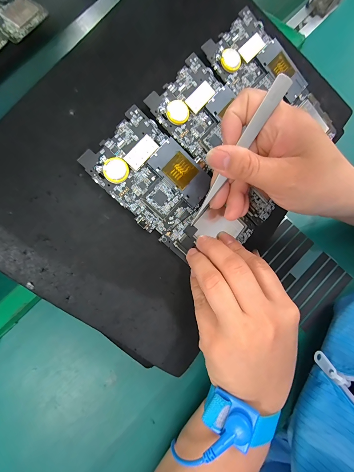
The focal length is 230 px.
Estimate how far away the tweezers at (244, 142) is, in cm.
18.2
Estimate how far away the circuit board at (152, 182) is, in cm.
20.7
